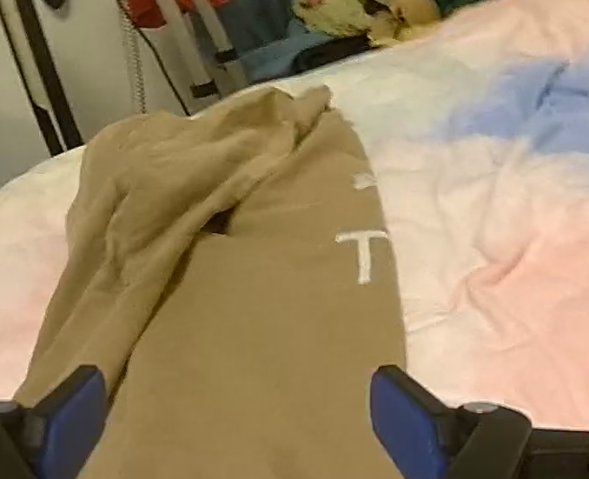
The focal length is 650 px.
depth of the spot at pixel [87, 58]: 5.7 feet
depth offset the spot at pixel [24, 150] relative to the spot at pixel [328, 36]: 2.4 feet
deeper of the spot at pixel [281, 20] and the spot at pixel [38, 270]: the spot at pixel [281, 20]
nearer of the spot at pixel [479, 379] and the spot at pixel [338, 50]: the spot at pixel [479, 379]
